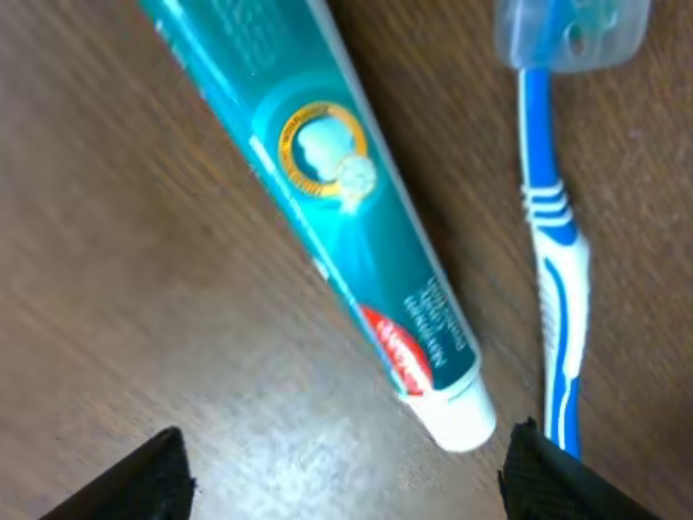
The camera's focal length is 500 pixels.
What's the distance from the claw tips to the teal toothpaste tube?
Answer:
0.073 m
